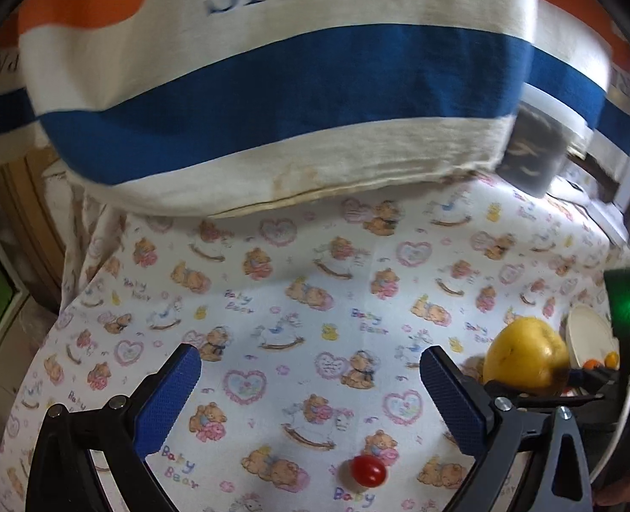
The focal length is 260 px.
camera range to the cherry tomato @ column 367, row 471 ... 125 mm
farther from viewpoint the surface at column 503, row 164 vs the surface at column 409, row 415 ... the surface at column 503, row 164
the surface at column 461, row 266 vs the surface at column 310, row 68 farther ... the surface at column 461, row 266
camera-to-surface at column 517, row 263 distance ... 229 mm
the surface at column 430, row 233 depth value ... 224 mm
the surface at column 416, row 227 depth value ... 223 mm
